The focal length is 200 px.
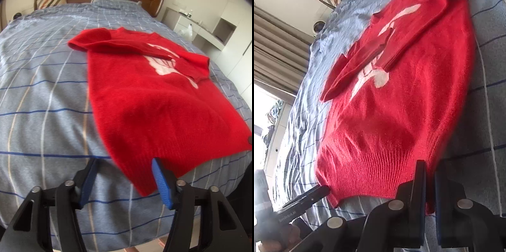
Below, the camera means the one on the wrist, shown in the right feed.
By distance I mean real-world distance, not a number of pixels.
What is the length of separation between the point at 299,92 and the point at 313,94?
1.532ft

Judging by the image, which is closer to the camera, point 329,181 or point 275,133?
point 329,181

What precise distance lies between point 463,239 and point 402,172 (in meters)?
0.125

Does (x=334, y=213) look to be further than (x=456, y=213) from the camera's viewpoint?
Yes

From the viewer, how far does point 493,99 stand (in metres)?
0.134

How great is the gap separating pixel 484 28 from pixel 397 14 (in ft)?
0.851

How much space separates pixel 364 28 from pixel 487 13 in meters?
0.468

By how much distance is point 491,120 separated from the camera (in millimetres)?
133

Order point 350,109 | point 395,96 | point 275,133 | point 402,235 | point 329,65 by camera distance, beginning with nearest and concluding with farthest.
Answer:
point 402,235, point 395,96, point 350,109, point 329,65, point 275,133

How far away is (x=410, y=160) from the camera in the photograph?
0.596ft

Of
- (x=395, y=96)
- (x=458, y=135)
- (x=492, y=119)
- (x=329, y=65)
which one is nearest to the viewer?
(x=492, y=119)

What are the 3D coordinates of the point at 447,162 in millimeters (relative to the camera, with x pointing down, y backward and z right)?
(31, -157, 56)

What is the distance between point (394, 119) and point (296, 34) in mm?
2779

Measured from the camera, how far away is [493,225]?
0.057m

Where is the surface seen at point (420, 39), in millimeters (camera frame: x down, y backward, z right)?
(-115, -240, 50)

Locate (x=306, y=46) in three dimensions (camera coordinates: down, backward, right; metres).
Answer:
(-1.055, -2.453, -1.077)

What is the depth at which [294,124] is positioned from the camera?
936 mm

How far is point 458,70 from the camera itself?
16.5 centimetres

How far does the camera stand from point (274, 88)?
81.74 inches

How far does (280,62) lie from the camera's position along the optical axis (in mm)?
2147

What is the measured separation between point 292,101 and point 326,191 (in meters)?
2.165

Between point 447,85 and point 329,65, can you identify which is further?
point 329,65

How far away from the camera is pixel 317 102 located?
0.646 meters
